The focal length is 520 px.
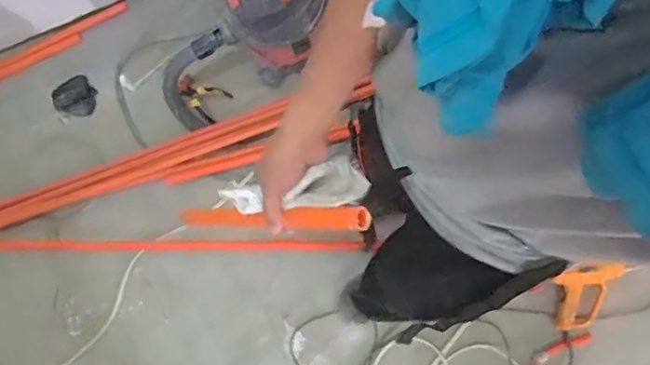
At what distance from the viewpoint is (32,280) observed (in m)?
1.557

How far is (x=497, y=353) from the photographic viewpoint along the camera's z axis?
4.788 ft

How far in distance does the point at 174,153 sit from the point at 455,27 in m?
1.361

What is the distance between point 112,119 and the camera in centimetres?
167.8

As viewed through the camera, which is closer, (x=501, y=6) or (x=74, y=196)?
(x=501, y=6)

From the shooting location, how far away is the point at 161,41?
1688 millimetres

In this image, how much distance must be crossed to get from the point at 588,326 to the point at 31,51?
6.139 ft

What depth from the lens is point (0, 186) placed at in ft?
5.175

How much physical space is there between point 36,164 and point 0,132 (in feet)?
0.457

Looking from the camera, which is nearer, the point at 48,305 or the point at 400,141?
the point at 400,141

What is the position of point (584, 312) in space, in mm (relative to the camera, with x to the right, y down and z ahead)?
(731, 366, 1477)

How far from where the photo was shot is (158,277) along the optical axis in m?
1.405

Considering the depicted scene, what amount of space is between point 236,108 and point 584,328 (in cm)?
118.4

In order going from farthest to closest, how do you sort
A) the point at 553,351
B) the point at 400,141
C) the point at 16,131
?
1. the point at 16,131
2. the point at 553,351
3. the point at 400,141

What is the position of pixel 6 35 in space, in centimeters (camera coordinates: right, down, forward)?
(-99.9, -46.1, 164.6)

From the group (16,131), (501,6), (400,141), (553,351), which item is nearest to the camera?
(501,6)

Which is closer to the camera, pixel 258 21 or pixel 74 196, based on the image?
pixel 258 21

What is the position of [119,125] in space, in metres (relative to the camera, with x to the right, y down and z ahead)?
(-0.662, -0.185, 1.691)

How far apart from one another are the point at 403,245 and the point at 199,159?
76.9cm

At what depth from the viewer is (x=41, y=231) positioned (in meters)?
1.527

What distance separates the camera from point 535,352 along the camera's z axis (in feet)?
4.763

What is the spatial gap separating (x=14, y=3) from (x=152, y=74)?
43.4 cm

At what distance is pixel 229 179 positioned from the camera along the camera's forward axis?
1555mm
